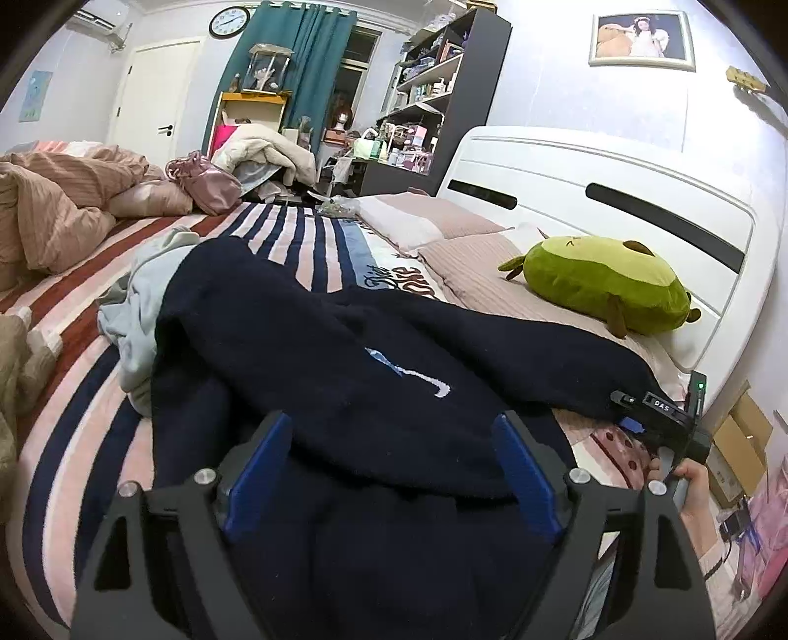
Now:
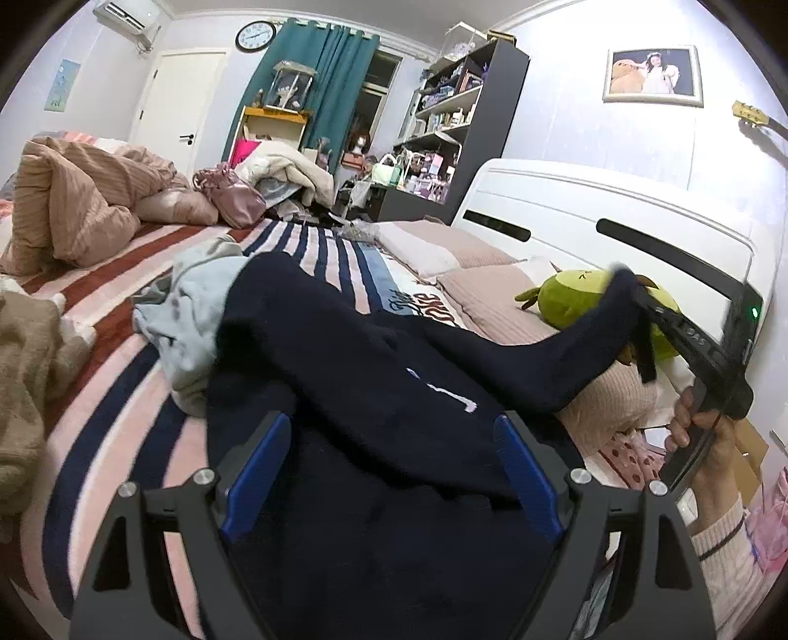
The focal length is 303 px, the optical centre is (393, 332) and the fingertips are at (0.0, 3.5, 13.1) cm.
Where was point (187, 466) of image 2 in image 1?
[139, 468]
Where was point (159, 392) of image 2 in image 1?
[117, 394]
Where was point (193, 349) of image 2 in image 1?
[138, 348]
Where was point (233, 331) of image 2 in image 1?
[169, 326]
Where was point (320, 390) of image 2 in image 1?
[257, 383]
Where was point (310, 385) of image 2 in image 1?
[246, 378]
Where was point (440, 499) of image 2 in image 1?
[402, 500]
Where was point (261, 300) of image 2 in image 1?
[196, 292]
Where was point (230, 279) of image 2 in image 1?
[172, 272]
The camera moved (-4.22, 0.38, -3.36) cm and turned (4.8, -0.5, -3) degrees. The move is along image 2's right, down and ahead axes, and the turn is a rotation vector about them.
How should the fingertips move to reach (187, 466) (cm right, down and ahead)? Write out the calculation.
In image 1: (139, 468)
Lens distortion: too large to triangulate
Depth ≈ 18.6 cm
Right of the camera ≈ -16.7 cm
Down from the camera ≈ 10.9 cm
Offset = (right, down, depth) - fingertips = (-16.7, 10.9, 18.6) - (0.0, 3.5, 13.1) = (-16.7, 7.4, 5.5) cm
Between the fingers? no
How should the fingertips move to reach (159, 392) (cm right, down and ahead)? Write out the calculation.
In image 1: (117, 394)
Lens distortion: too large to triangulate
Depth ≈ 23.7 cm
Right of the camera ≈ -23.9 cm
Down from the camera ≈ 6.1 cm
Offset = (right, down, depth) - fingertips = (-23.9, 6.1, 23.7) - (0.0, 3.5, 13.1) = (-23.9, 2.6, 10.6) cm
Between the fingers? no
